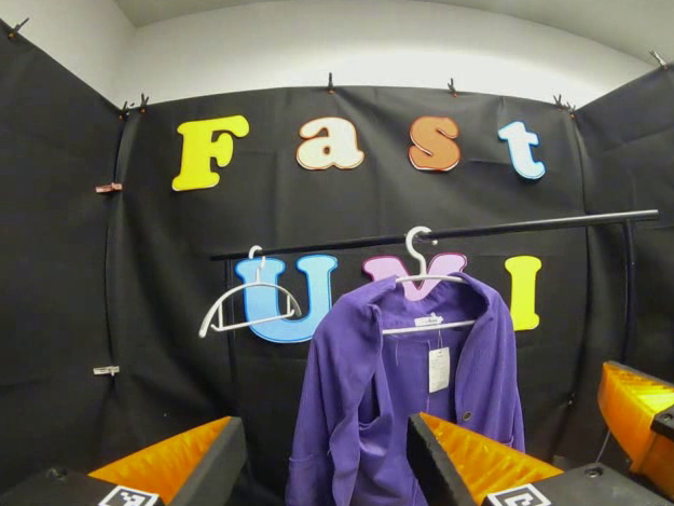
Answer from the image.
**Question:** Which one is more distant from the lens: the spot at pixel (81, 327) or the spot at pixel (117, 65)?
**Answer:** the spot at pixel (117, 65)

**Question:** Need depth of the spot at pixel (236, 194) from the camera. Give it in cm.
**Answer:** 113.7 cm

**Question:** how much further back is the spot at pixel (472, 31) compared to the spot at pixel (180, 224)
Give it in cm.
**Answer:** 40.6 cm

